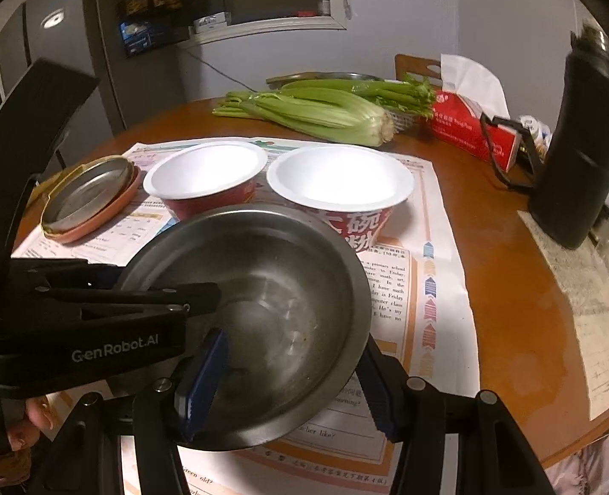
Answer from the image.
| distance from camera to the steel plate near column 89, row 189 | 27 cm. |
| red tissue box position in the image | column 468, row 125 |
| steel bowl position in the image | column 268, row 308 |
